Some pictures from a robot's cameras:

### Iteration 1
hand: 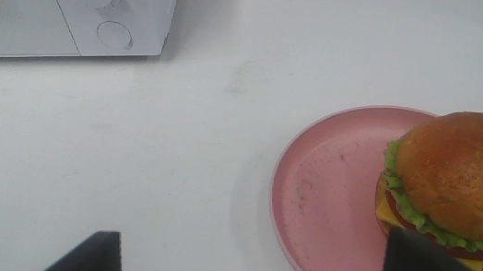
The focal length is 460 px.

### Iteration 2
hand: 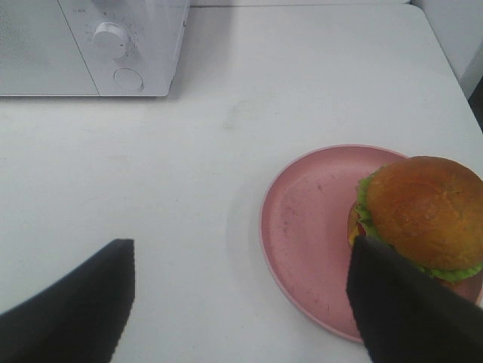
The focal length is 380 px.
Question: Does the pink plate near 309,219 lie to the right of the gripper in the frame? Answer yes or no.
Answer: yes

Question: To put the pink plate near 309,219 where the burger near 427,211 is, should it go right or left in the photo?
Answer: right

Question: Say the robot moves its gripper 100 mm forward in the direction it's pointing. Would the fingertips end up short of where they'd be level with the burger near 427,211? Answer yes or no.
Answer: yes

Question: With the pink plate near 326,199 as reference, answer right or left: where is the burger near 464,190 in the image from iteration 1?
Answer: right

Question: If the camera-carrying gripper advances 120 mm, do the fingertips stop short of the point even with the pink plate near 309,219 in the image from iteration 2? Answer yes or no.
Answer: yes

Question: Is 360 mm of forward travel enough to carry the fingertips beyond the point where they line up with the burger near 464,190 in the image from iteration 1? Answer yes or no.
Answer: yes

